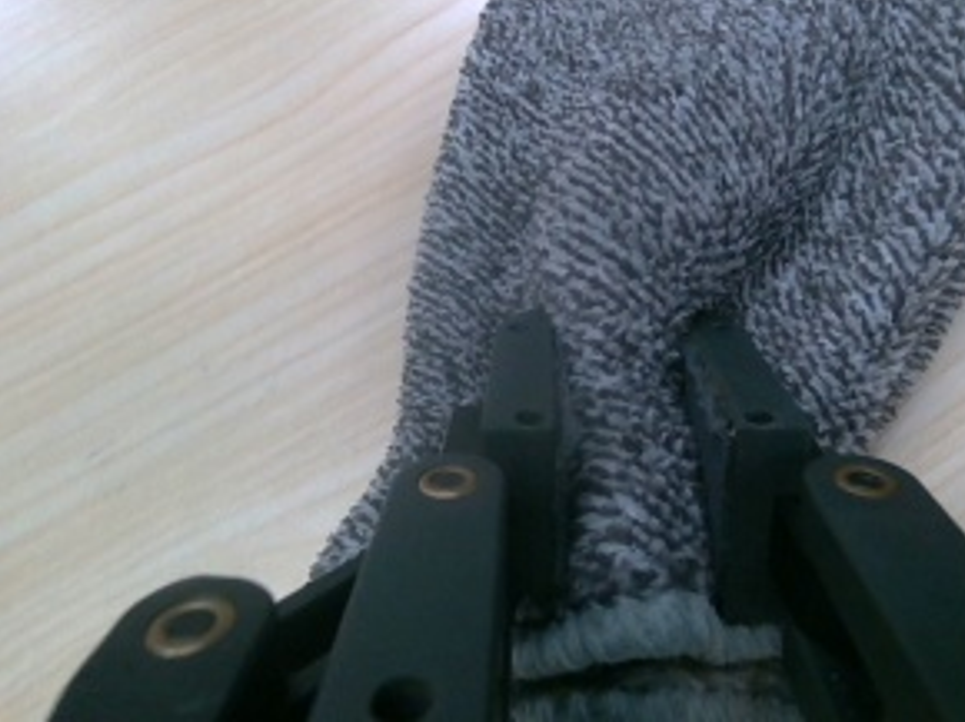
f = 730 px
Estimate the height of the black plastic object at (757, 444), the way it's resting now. 0.050 m.
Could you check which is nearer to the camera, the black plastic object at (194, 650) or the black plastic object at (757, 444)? The black plastic object at (194, 650).
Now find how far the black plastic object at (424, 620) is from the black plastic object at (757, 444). 0.045 m.
